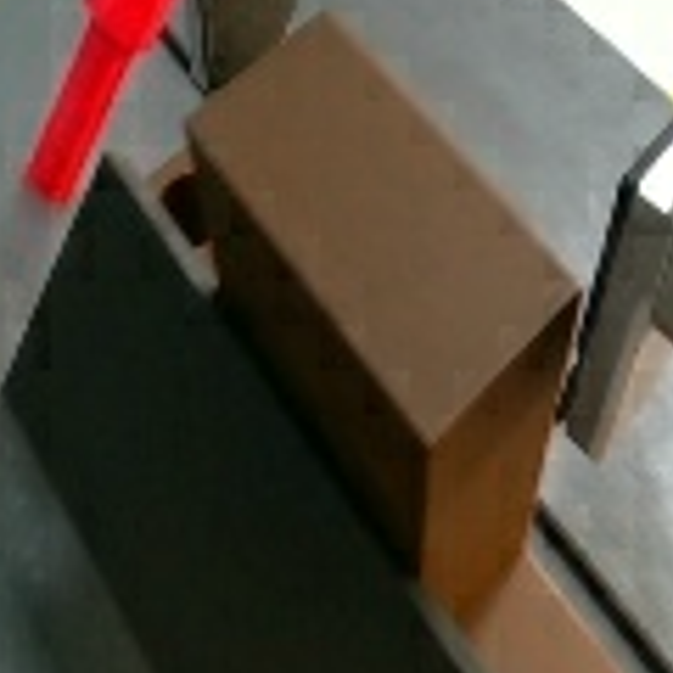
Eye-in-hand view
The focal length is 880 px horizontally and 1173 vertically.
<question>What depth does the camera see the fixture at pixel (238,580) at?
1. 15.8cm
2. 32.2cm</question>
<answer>1.</answer>
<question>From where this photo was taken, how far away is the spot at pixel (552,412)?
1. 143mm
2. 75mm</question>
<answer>1.</answer>
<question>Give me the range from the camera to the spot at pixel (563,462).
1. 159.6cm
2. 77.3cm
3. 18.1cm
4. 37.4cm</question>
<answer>4.</answer>
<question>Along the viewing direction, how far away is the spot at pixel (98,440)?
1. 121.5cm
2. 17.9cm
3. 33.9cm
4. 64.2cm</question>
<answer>2.</answer>
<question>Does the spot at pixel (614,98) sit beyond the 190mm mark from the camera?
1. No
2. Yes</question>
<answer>2.</answer>
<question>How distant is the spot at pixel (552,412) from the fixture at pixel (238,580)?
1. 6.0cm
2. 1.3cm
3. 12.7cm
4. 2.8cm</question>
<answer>1.</answer>
